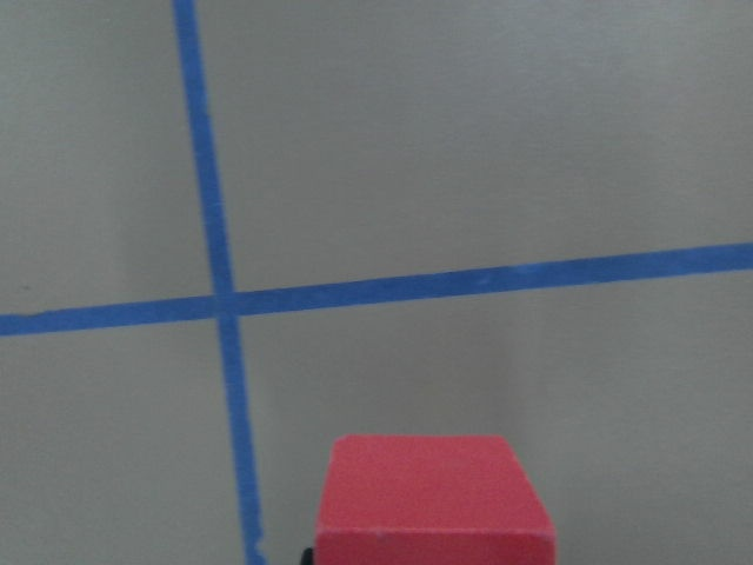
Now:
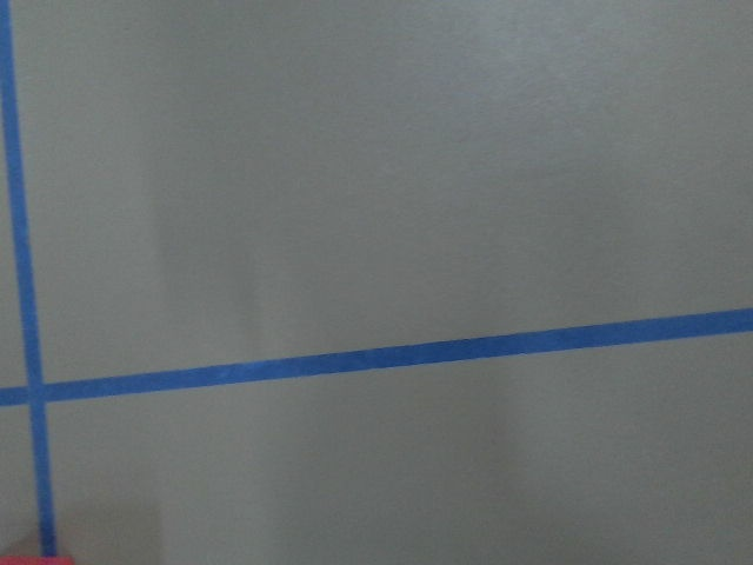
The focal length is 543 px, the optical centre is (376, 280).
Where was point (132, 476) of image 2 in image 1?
[354, 407]
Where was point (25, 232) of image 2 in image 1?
[210, 99]
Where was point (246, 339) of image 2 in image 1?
[515, 233]
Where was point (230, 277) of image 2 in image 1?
[494, 152]
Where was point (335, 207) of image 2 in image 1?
[647, 58]
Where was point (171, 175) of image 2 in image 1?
[414, 20]
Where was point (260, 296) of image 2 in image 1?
[536, 176]
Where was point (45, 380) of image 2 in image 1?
[237, 288]
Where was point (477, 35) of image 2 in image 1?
out of view
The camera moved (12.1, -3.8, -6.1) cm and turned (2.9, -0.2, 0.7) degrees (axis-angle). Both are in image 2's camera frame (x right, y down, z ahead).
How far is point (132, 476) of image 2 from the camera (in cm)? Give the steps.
Match in image 1: (354, 407)
Lens distortion: small
With the camera's turn undone = (354, 407) rotated by (-2.9, 0.2, -0.7) degrees = (357, 437)
Shift in x = 357 - 132 = 225 px
Pixels from centre = 357 - 376 = -19 px
Depth = (focal length * move right - pixels from centre * move ahead) / shift = (543 * 12.1 - (-19) * (-6.1)) / 225 = (6570.3 - 115.9) / 225 = 6454.4 / 225 = 28.7 cm
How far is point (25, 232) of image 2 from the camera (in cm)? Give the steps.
Match in image 1: (210, 99)
Lens distortion: small
With the camera's turn undone = (210, 99) rotated by (-2.9, 0.2, -0.7) degrees = (213, 131)
Shift in x = 213 - 25 = 188 px
Pixels from centre = 213 - 376 = -163 px
Depth = (focal length * move right - pixels from centre * move ahead) / shift = (543 * 12.1 - (-163) * (-6.1)) / 188 = (6570.3 - 994.3) / 188 = 5576 / 188 = 29.7 cm
